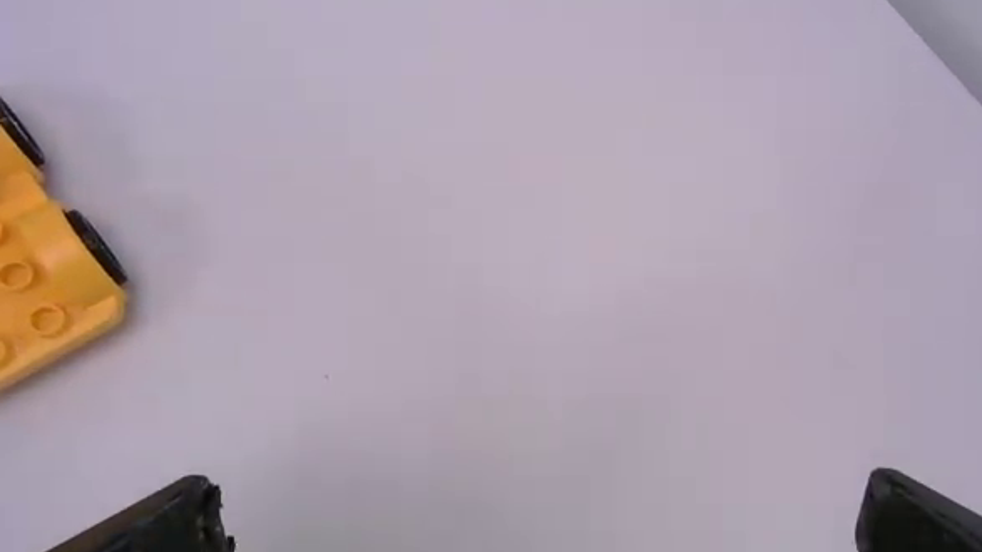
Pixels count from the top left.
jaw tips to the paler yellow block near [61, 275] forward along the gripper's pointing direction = 94 mm
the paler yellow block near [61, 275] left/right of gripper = Left
